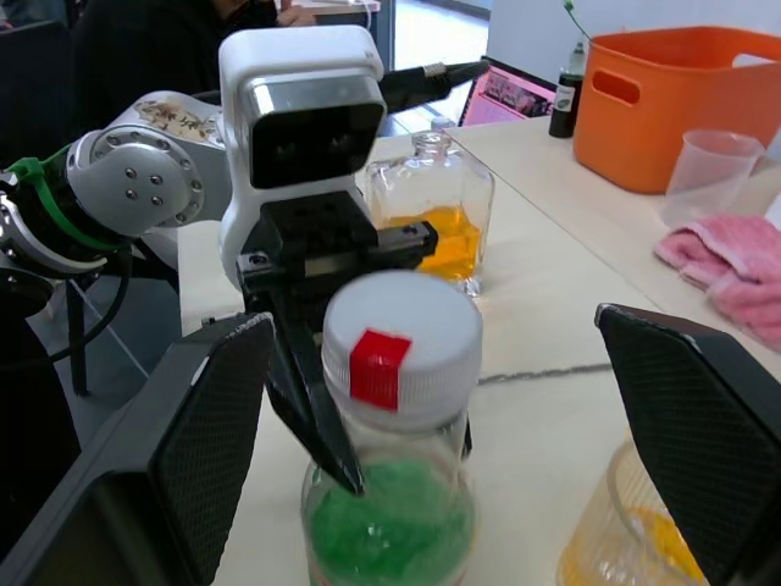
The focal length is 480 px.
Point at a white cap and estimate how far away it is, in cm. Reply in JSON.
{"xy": [403, 335], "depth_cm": 10.3}
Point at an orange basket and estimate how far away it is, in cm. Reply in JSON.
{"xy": [654, 84], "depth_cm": 50.7}
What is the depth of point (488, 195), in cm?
36.5
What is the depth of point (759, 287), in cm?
38.0
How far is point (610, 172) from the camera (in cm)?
59.5
